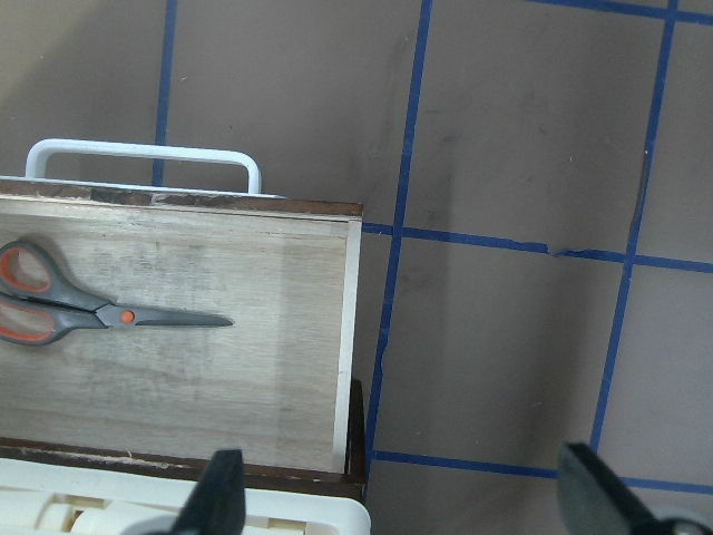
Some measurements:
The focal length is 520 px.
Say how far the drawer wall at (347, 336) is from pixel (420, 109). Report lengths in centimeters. 25.0 centimeters
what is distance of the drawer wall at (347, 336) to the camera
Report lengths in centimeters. 37.2 centimeters
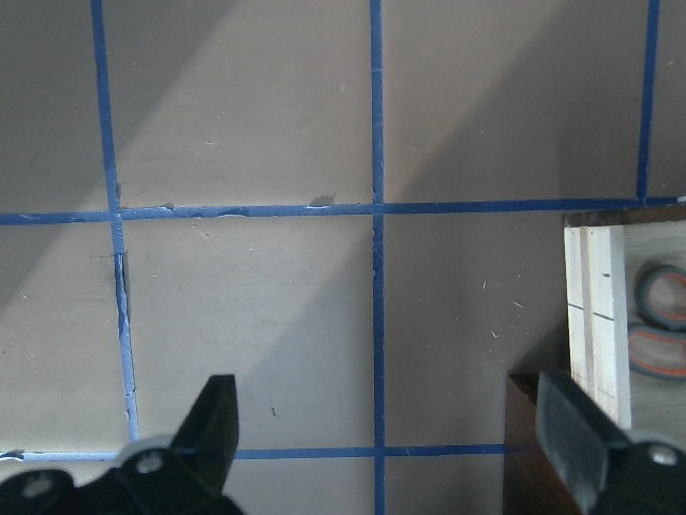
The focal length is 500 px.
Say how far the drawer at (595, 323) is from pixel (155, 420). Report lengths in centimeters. 39.8 centimeters
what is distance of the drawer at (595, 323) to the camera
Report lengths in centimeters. 34.9 centimeters
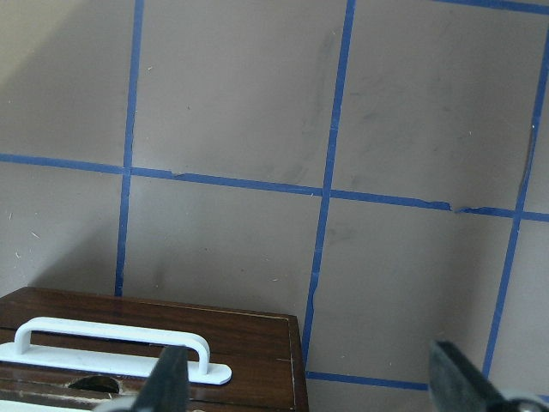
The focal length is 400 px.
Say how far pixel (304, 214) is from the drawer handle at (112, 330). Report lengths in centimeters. 24.7 centimeters
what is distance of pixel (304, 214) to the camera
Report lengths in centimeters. 48.5 centimeters
